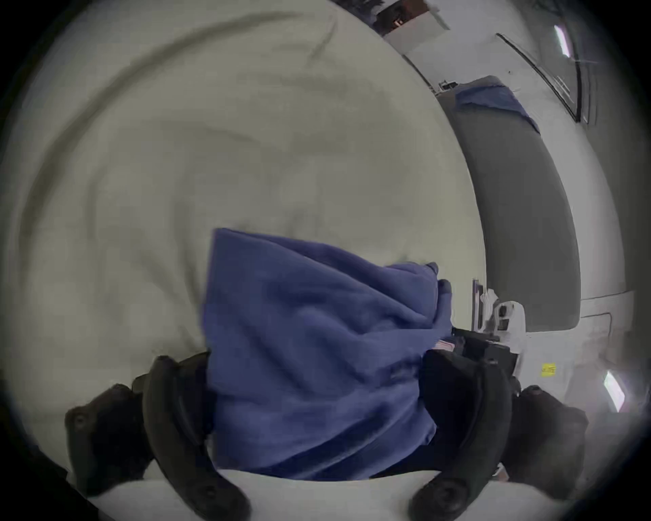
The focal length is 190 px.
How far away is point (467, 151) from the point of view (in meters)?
0.75

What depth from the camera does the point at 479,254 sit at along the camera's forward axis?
593 mm

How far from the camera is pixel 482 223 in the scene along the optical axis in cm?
70.6

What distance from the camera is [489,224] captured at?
67.6cm

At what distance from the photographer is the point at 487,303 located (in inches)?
23.51

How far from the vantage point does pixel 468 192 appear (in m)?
0.60

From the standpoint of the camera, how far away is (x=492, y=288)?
2.125 ft
